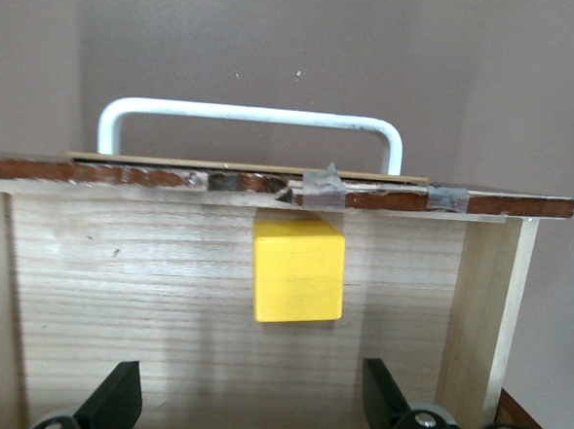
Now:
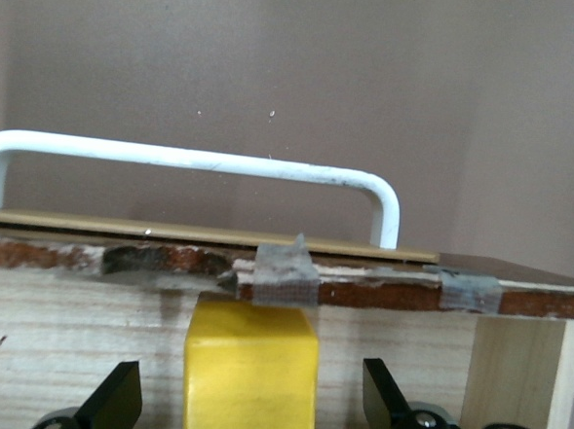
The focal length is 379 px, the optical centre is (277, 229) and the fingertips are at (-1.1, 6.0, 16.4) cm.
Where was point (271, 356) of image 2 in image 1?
[313, 249]
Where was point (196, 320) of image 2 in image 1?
[258, 229]
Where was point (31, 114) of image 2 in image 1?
[100, 82]
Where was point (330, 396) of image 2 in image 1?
[352, 291]
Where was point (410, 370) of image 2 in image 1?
[413, 272]
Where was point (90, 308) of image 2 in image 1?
[175, 228]
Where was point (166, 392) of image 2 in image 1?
[231, 289]
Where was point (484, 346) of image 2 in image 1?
[469, 252]
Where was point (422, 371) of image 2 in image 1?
[422, 272]
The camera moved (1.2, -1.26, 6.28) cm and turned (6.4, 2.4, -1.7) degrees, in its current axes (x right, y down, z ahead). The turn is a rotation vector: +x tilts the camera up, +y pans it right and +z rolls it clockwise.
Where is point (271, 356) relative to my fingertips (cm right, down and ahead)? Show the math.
Match in image 1: (313, 249)
Lens distortion: small
Without the rotation = (313, 249) rotated by (-6.4, -2.4, 1.7) degrees = (296, 293)
Disparity in y = 293 - 356 = -63 px
Pixels from centre = 293 - 229 = 64 px
Depth = (focal length * move down - pixels from centre * move ahead) / disparity = (379 * (-1.26) - 64 * 6.28) / (-63) = (-477.54 - 401.92) / (-63) = -879.46 / (-63) = 14.0 cm
Right of the camera = (x - centre x) * depth / focal length = (271 - 277) * 14.0 / 379 = -0.2 cm
Down from the camera = (y - centre y) * depth / focal length = (356 - 229) * 14.0 / 379 = 4.7 cm
From the fingertips = (right, down, depth) - fingertips = (-0.2, 4.7, 14.0) - (-1.1, 6.0, 16.4) = (0.9, -1.3, -2.4) cm
Between the fingers? maybe
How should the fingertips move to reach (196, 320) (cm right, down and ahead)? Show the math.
Match in image 1: (258, 229)
Lens distortion: small
Without the rotation = (258, 229) rotated by (-6.4, -2.4, 1.7) degrees = (241, 271)
Disparity in y = 271 - 320 = -49 px
Pixels from centre = 271 - 229 = 42 px
Depth = (focal length * move down - pixels from centre * move ahead) / disparity = (379 * (-1.26) - 42 * 6.28) / (-49) = (-477.54 - 263.76) / (-49) = -741.3 / (-49) = 15.1 cm
Right of the camera = (x - centre x) * depth / focal length = (196 - 277) * 15.1 / 379 = -3.2 cm
Down from the camera = (y - centre y) * depth / focal length = (320 - 229) * 15.1 / 379 = 3.6 cm
From the fingertips = (right, down, depth) - fingertips = (-3.2, 3.6, 15.1) - (-1.1, 6.0, 16.4) = (-2.1, -2.4, -1.3) cm
Between the fingers? no
